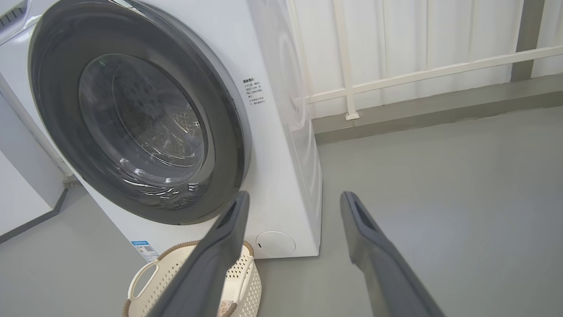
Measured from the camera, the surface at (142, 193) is 0.55 m away.
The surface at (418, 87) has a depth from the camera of 1.18 m.
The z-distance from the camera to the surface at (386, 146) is 1.04 m.
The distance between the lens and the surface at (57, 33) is 0.38 m.
